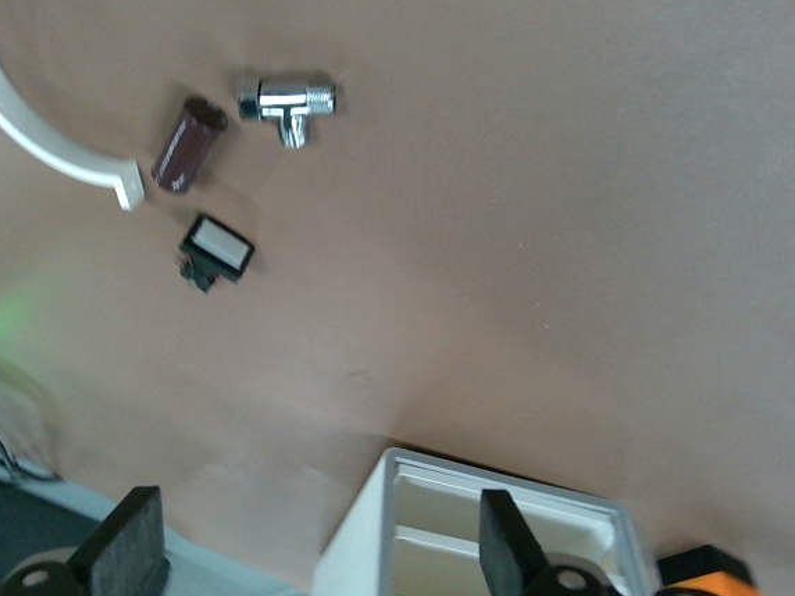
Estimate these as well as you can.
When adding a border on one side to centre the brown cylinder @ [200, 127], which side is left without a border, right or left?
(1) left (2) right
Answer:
2
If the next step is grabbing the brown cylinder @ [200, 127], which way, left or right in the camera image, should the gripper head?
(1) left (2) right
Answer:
1
